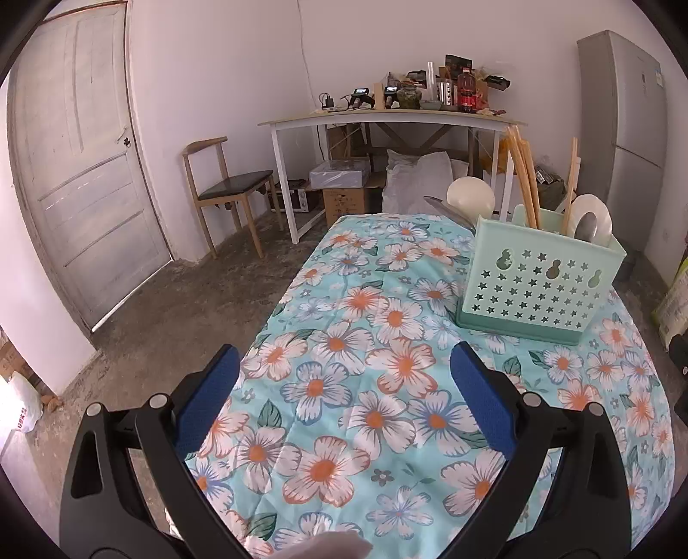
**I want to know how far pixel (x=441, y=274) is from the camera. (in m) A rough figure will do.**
0.35 metres

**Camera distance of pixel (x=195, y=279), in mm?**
1326 millimetres

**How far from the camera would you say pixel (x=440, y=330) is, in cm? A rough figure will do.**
28 centimetres

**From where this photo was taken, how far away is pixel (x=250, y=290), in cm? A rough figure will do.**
120 centimetres

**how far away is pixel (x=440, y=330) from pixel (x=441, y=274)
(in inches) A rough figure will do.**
4 inches

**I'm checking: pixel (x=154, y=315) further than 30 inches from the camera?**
yes

